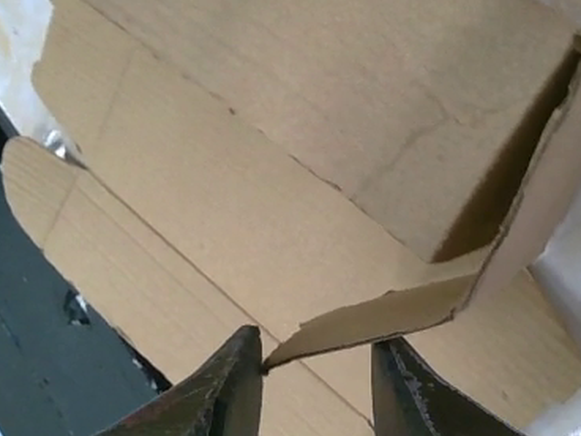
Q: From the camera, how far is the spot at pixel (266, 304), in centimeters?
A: 24.7 centimeters
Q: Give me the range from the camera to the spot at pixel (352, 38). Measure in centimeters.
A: 12.1 centimeters
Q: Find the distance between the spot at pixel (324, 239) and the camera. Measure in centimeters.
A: 23.0 centimeters
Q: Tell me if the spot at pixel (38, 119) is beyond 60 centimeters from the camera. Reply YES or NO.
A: NO
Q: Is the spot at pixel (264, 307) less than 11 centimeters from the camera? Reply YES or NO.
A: NO
